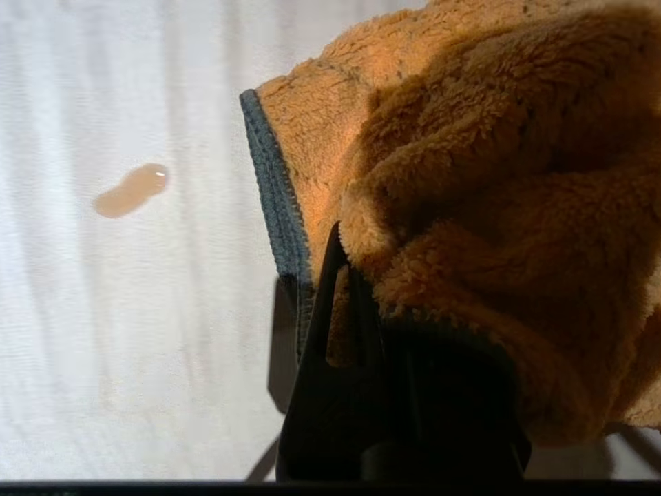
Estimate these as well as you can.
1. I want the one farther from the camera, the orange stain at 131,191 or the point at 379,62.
The orange stain at 131,191
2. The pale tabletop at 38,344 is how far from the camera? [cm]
16.6 centimetres
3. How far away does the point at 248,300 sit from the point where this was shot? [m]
0.154 metres
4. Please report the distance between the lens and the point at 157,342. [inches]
6.4 inches
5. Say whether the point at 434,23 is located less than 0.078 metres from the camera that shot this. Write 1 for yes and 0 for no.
0
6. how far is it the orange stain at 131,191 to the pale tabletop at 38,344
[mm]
72 millimetres
